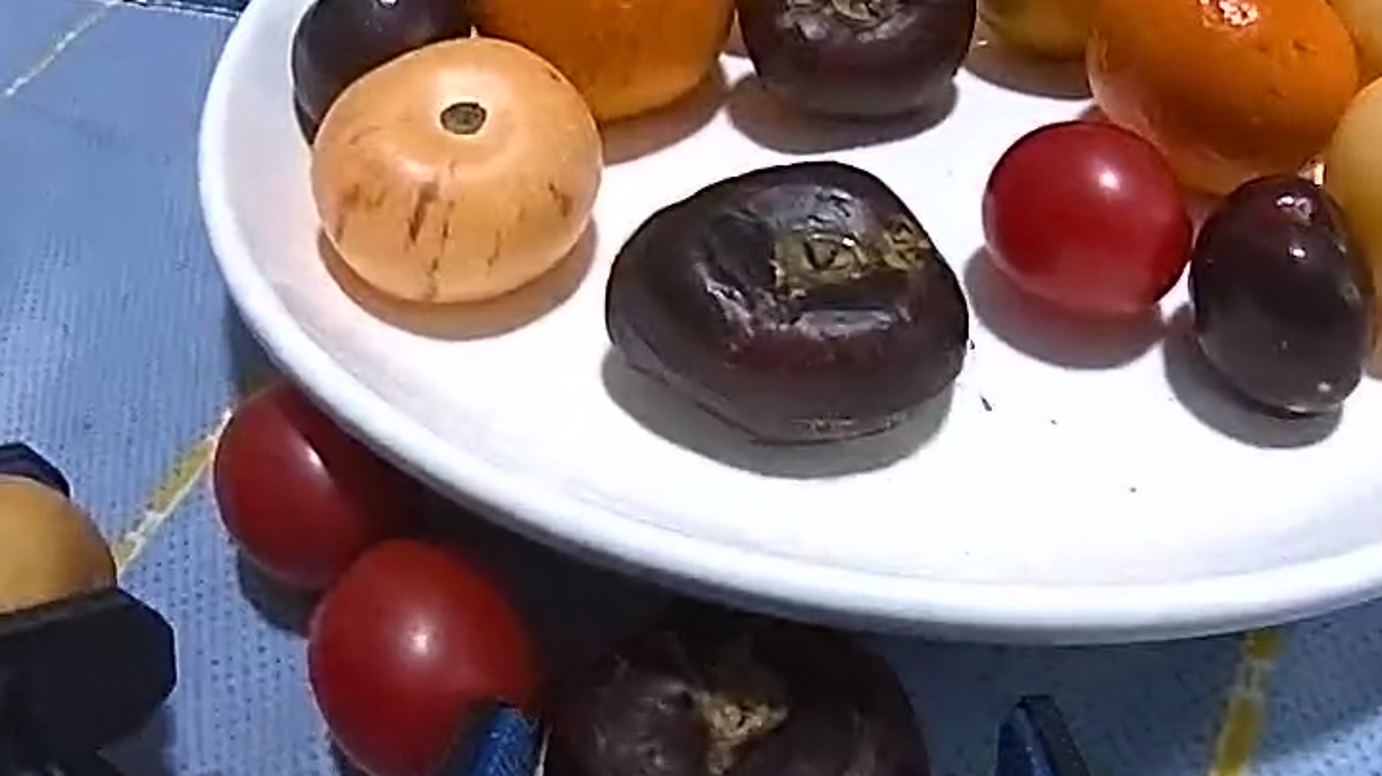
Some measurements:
Q: Would cropping away the right half of the photo leave the part of the white plate at <1075, 500> in it? Answer in JSON.
A: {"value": "no"}
Q: After turning this image 90 degrees to the right, is the white plate at <1075, 500> in the bottom or top half? Answer in JSON.
A: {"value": "bottom"}
